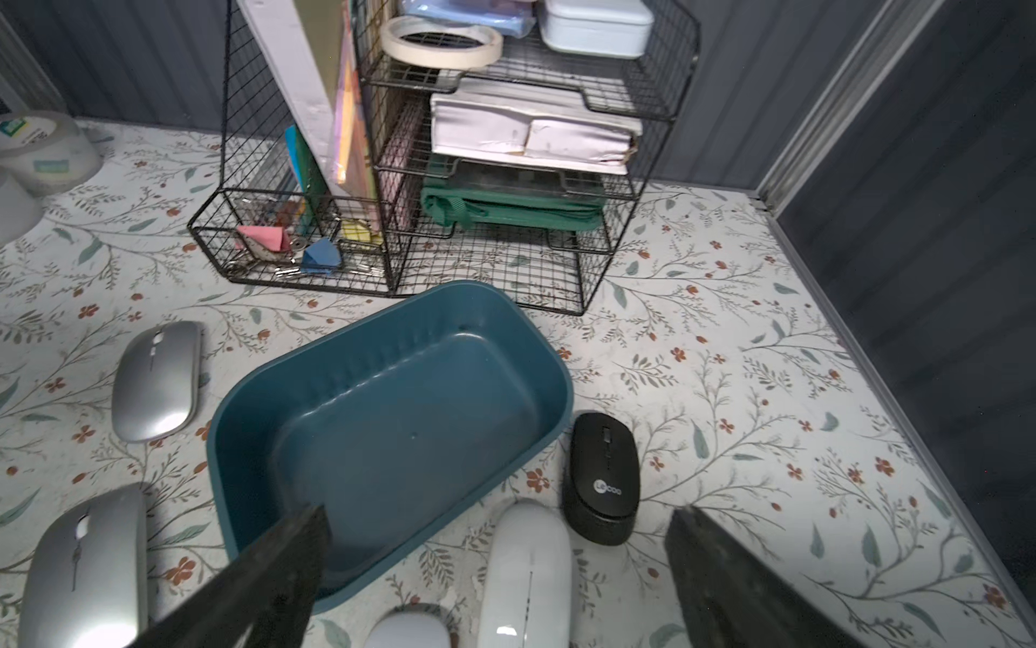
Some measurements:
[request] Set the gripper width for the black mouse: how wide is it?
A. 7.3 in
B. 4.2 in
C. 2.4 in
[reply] C
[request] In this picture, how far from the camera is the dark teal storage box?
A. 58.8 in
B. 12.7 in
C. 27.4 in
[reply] B
